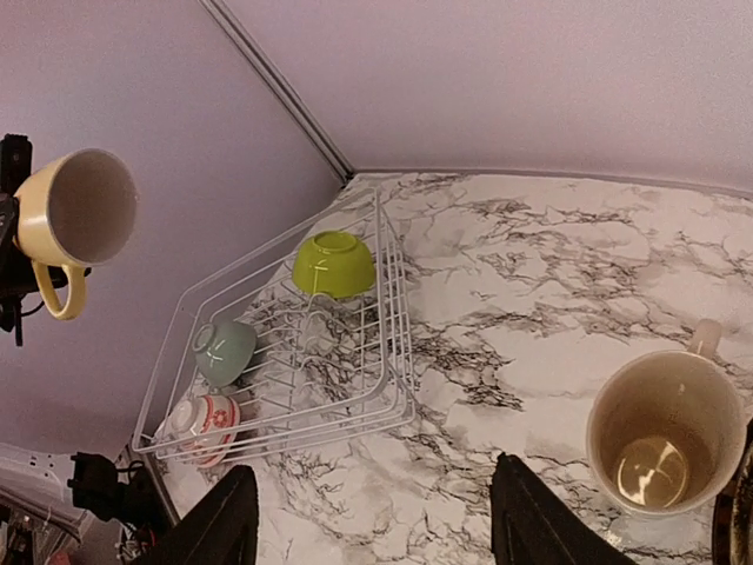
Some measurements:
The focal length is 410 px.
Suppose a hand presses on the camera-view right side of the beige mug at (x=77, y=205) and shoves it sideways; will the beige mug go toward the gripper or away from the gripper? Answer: Away from the gripper
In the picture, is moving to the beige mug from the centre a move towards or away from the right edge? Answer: Away from
